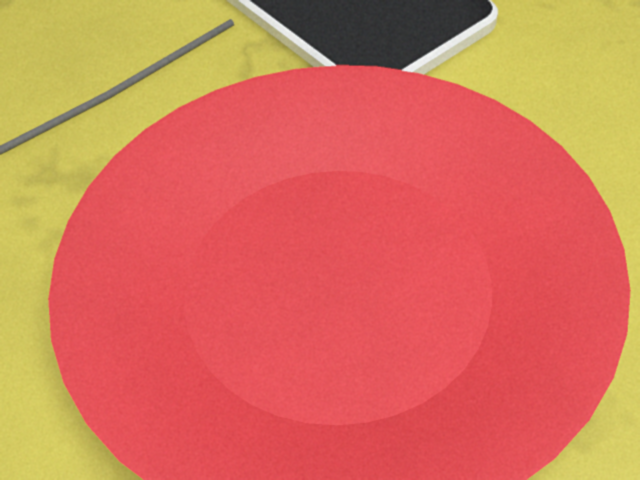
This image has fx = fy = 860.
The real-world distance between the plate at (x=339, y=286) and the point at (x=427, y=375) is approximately 40 mm.
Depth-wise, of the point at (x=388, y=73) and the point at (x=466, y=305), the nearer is the point at (x=466, y=305).
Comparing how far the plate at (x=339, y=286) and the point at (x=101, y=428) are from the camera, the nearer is the point at (x=101, y=428).
